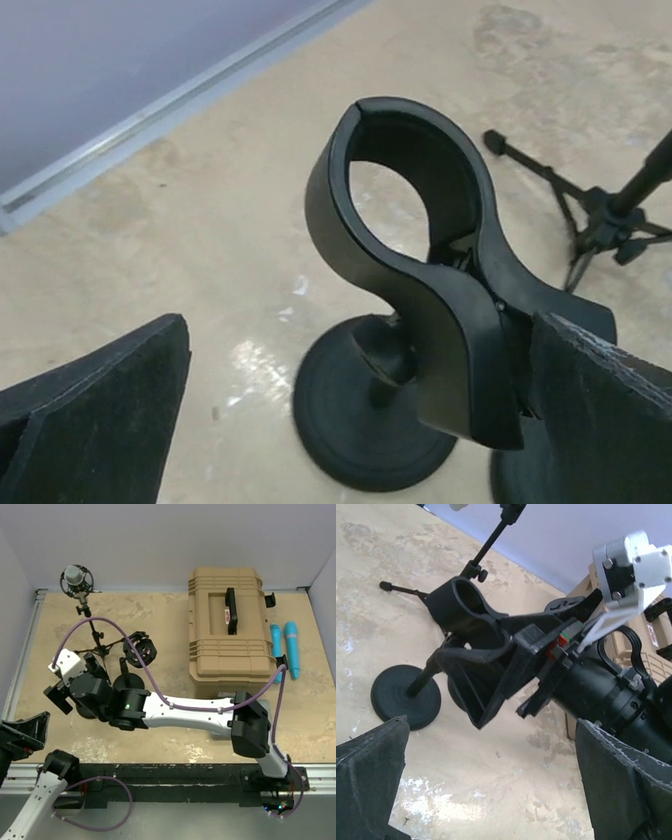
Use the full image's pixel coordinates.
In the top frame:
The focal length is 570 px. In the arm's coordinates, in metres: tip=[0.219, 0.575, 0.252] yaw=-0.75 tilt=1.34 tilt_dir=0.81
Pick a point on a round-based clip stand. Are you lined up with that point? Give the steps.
Round-based clip stand: at (372, 413)
Where the gripper would land if lowered straight down: (339, 488)
Offset right in the image ≈ 0.020 m
Offset up in the image ≈ 0.040 m
Image right, in the arm's axes = (cos(yaw), sin(yaw)) = (cos(-0.75), sin(-0.75)) = (0.732, -0.682)
Image up, in the arm's axes = (-sin(yaw), cos(yaw)) = (0.682, 0.732)
Move = offset right × image right + offset up × image up = 0.020 × (0.732, -0.682) + 0.040 × (0.682, 0.732) = (0.042, 0.016) m
New position = tip + move = (0.219, 0.575) + (0.042, 0.016) = (0.261, 0.591) m
Distance to move = √(0.042² + 0.016²) = 0.045 m
Lined up (within 0.02 m)? 0.045 ≥ 0.02, so no
